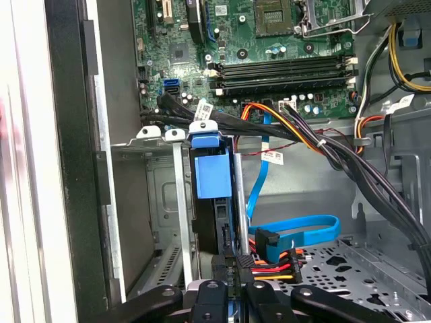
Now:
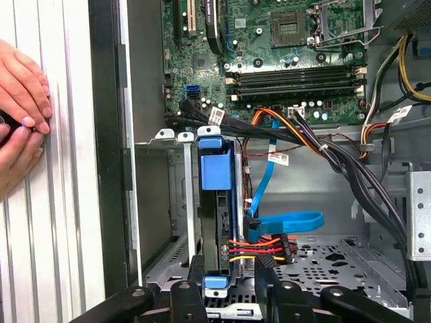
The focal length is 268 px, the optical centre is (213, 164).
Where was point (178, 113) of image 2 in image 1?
[156, 111]
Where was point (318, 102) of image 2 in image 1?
[309, 95]
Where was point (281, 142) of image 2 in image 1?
[273, 139]
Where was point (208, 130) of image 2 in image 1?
[202, 125]
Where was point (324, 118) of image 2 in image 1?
[316, 112]
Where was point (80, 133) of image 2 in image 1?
[39, 138]
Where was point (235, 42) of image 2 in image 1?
[217, 30]
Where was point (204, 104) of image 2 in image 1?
[185, 100]
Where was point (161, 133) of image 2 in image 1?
[145, 131]
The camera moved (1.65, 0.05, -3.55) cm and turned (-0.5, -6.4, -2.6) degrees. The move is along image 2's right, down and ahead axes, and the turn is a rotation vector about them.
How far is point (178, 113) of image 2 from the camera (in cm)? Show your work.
Match in image 1: (156, 111)
Lens distortion: small
Corrected for the turn = (156, 111) rotated by (0.5, 6.4, 2.6) degrees = (189, 108)
Shift in x = 189 - 178 = 11 px
Pixels from centre = 189 - 213 = -24 px
Depth = (focal length · move right - pixels from centre · move ahead) / shift = (268 · 1.65 - (-24) · (-3.55)) / 11 = (442.2 - 85.2) / 11 = 357 / 11 = 32.5 cm
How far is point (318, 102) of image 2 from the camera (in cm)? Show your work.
Match in image 1: (309, 95)
Lens distortion: small
Corrected for the turn = (309, 95) rotated by (0.5, 6.4, 2.6) degrees = (348, 94)
Shift in x = 348 - 318 = 30 px
Pixels from centre = 348 - 213 = 135 px
Depth = (focal length · move right - pixels from centre · move ahead) / shift = (268 · 1.65 - 135 · (-3.55)) / 30 = (442.2 - (-479.25)) / 30 = 921.45 / 30 = 30.7 cm
